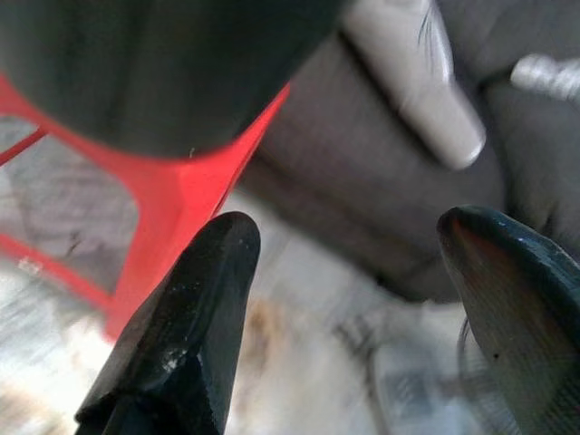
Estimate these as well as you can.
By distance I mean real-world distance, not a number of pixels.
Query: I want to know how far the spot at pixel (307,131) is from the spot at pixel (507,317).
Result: 579 millimetres
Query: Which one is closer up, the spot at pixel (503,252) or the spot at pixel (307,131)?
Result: The spot at pixel (503,252)
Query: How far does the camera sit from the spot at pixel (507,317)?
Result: 75 millimetres
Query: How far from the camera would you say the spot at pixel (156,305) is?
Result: 62 millimetres
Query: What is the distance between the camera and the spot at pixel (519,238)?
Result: 74 millimetres
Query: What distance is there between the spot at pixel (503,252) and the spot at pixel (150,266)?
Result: 424 millimetres
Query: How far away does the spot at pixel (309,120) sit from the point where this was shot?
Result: 616 millimetres
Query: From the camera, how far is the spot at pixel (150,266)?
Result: 437 millimetres
